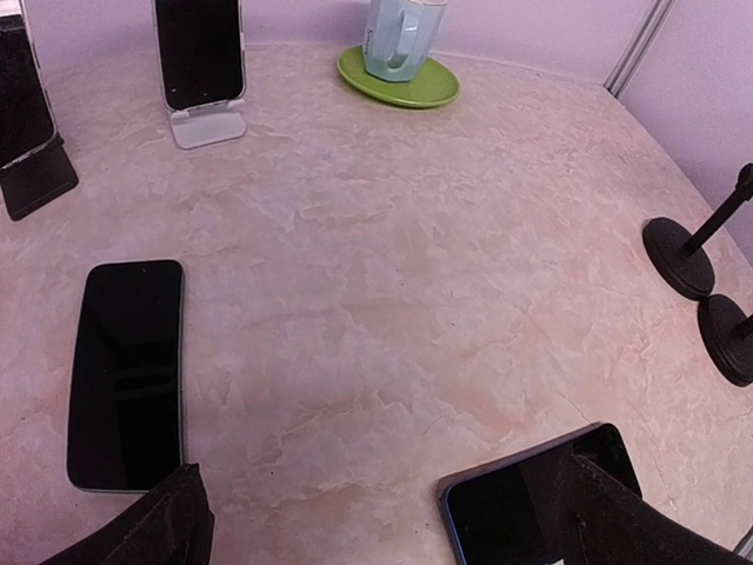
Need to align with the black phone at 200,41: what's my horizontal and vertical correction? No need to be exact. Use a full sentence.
In the plane normal to the approach direction, the tool must move to align with the black phone at 200,41 by 146 mm left and 142 mm up.
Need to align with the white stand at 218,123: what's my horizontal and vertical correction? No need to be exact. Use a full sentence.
In the plane normal to the approach direction, the tool must move to align with the white stand at 218,123 by 147 mm left and 68 mm up.
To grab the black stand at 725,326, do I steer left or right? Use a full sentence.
With the gripper as reference, the black stand at 725,326 sits to the right.
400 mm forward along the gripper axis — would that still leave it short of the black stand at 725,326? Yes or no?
No
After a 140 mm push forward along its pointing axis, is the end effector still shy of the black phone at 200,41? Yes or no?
Yes
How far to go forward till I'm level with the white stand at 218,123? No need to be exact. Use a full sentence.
The along-axis distance from the fingertips to the white stand at 218,123 works out to 314 mm.
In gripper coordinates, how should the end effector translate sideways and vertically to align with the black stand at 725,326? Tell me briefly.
You'd move 374 mm right and 103 mm down.
